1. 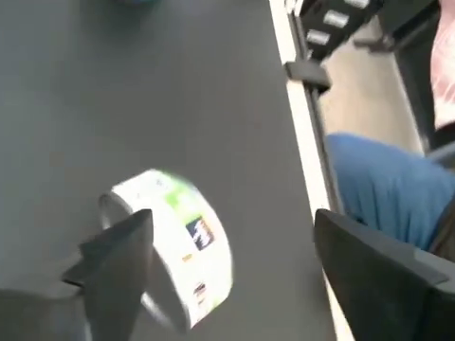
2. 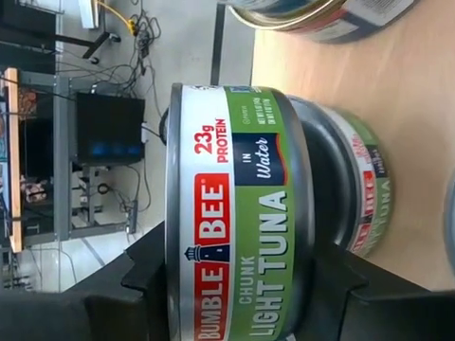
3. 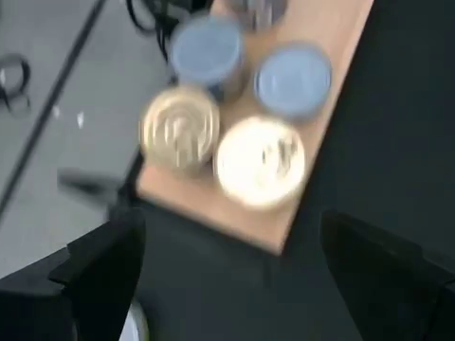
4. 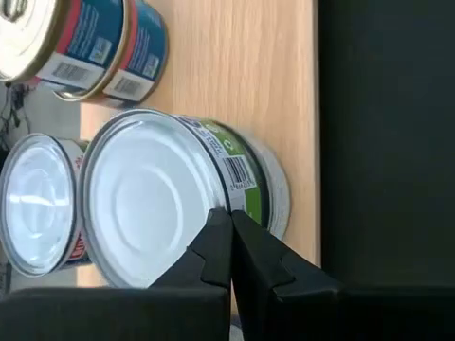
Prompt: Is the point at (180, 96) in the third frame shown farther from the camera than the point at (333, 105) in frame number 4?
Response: yes

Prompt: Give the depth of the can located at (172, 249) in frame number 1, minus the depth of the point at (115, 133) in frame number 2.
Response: -1.903 m

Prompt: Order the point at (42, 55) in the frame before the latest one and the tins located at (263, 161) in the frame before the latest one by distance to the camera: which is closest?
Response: the tins located at (263, 161) in the frame before the latest one

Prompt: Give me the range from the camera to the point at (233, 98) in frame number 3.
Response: approx. 0.382 m

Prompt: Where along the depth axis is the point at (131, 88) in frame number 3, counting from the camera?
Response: approx. 1.448 m

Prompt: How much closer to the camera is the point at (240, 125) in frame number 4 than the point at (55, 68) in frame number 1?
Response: 0.036 m

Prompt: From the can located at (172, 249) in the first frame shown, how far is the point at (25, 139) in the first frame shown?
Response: approx. 0.138 m

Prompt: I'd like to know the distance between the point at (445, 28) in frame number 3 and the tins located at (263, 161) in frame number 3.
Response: approx. 0.316 m

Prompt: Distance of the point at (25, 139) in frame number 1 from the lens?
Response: approx. 0.191 m

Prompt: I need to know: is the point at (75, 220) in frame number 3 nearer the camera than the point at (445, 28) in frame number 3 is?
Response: no

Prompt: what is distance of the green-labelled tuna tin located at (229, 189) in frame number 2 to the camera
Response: approx. 0.071 m

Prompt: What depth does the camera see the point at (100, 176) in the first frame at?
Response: approx. 0.207 m

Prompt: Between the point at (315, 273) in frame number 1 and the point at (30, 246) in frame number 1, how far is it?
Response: approx. 0.217 m

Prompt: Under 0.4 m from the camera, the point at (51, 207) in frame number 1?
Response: yes

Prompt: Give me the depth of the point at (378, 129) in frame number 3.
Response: approx. 0.397 m

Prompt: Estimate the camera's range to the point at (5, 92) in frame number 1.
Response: approx. 0.194 m

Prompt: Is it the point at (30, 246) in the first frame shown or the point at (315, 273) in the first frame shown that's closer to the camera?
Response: the point at (30, 246) in the first frame shown

